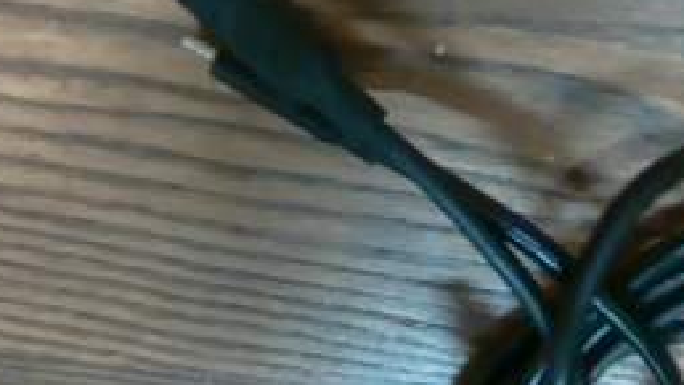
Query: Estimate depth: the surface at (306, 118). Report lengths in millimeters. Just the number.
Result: 143
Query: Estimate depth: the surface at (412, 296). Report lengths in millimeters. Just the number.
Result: 158
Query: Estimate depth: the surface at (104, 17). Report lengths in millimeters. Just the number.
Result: 148
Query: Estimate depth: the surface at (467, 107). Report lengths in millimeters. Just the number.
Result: 144
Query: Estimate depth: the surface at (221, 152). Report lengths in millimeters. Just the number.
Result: 154
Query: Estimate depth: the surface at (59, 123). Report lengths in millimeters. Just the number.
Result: 156
